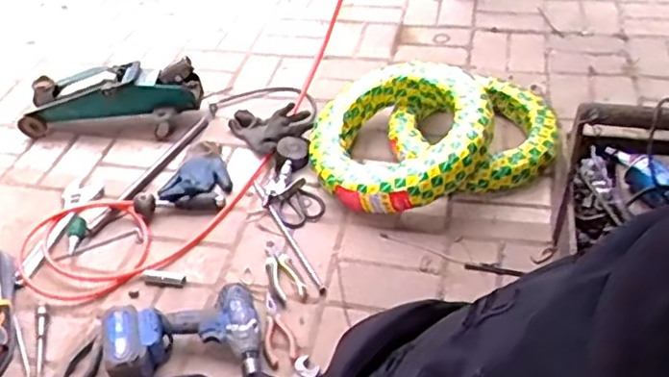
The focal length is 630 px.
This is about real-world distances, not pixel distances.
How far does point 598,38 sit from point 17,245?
1.600 metres

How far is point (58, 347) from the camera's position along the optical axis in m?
1.067

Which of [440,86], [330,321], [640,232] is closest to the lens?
[640,232]

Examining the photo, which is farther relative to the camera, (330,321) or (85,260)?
(85,260)

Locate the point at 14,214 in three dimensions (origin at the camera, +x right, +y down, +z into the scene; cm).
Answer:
(-67.3, 5.6, 132.3)

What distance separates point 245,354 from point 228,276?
0.710 feet

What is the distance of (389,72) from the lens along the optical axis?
143.1cm

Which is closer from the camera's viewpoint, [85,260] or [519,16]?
[85,260]

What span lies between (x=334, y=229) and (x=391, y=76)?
404 millimetres

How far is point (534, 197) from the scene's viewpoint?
127.3cm

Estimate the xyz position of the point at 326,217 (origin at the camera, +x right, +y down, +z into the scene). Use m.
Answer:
(-0.016, 0.059, 1.266)

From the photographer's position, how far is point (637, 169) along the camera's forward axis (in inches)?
45.75

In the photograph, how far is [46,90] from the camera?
149.1cm

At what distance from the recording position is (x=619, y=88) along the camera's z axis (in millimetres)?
1579

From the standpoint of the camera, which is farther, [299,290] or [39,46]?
[39,46]

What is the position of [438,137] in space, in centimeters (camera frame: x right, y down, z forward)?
(23.9, -11.8, 144.0)

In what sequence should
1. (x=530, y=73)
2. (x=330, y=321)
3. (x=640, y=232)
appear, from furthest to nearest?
(x=530, y=73) → (x=330, y=321) → (x=640, y=232)

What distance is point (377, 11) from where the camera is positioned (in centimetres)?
206.2

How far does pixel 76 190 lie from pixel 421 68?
796 millimetres

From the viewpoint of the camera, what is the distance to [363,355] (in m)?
0.311

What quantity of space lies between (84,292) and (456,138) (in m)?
0.757

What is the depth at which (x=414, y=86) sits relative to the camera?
140.9 cm

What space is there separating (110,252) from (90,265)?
0.149 ft
